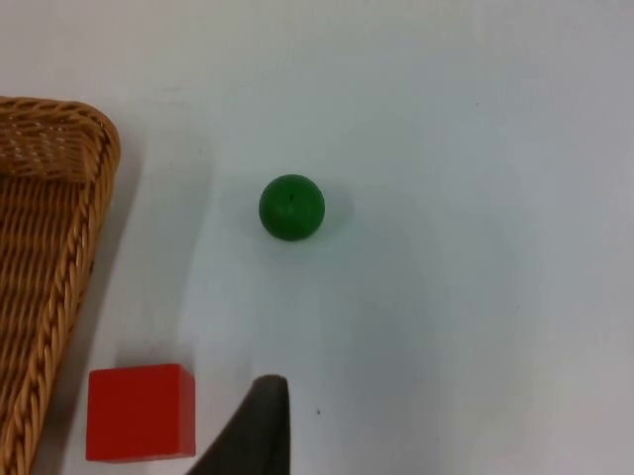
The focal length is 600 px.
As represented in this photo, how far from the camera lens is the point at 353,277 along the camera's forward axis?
16.09 inches

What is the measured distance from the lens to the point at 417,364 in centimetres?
38.7

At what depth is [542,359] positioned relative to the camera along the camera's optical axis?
389 millimetres

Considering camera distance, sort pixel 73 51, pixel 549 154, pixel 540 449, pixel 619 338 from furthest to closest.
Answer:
pixel 73 51 → pixel 549 154 → pixel 619 338 → pixel 540 449

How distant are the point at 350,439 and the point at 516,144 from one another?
0.246 m

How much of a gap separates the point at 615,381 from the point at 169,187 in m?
0.324

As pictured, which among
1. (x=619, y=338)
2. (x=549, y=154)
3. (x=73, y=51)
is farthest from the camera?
(x=73, y=51)

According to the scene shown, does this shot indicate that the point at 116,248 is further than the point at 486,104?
No

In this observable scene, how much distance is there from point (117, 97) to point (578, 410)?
39.0 cm

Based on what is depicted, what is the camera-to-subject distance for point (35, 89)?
0.465 metres

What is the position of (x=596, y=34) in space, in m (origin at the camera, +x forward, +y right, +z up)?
(0.489, 0.225, 0.177)

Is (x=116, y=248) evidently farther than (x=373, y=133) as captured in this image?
No

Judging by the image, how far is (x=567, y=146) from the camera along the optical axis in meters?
0.448

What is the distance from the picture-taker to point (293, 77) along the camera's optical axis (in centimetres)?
47.1

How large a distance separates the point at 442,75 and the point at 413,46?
1.40 inches

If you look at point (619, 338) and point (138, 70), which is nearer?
point (619, 338)

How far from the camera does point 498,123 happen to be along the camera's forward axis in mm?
456

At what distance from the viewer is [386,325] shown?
0.397m

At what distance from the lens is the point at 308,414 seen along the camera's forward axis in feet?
1.230

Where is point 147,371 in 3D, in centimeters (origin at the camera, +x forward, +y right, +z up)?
(33.6, -9.3, -6.5)

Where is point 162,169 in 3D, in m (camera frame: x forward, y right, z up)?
(0.439, -0.111, 0.062)

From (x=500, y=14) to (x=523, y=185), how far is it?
0.158 metres

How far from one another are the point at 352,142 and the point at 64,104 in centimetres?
19.6
